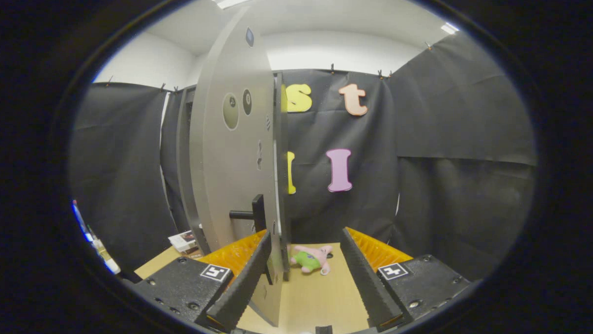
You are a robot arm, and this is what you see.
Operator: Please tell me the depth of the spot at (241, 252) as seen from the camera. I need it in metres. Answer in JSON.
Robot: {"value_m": 0.103}
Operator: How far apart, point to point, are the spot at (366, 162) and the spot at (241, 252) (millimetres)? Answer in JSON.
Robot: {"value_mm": 1105}
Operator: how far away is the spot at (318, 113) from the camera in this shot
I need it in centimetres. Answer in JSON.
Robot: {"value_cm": 107.5}
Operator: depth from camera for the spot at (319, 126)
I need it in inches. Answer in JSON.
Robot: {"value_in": 42.4}
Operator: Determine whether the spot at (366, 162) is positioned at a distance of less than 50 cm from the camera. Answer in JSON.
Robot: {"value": false}
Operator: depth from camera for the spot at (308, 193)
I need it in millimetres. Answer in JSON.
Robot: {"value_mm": 1097}
